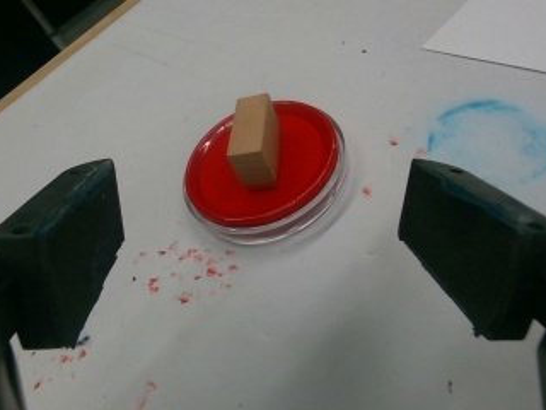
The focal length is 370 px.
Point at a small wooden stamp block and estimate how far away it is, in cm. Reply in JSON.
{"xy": [253, 142], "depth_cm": 14.8}
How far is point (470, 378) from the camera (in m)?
0.110
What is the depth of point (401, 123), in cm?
17.5
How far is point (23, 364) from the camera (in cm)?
17.3
